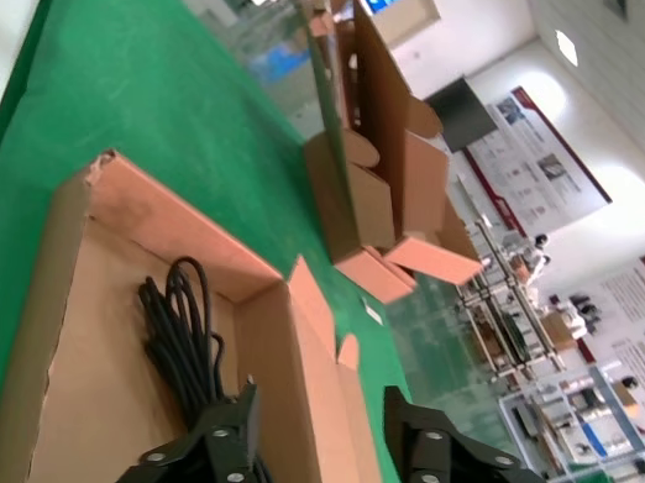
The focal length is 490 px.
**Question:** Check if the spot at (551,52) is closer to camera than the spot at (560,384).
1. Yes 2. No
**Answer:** 2

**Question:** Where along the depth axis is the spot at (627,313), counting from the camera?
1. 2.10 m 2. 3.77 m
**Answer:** 2

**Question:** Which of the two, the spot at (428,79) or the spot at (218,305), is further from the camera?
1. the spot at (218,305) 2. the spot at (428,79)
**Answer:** 2

